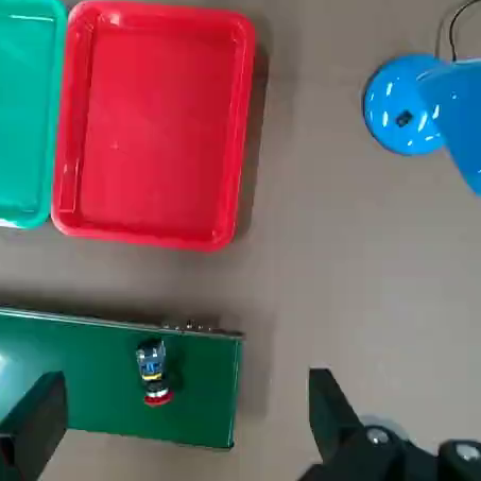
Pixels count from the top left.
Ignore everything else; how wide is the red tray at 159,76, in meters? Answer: 0.260
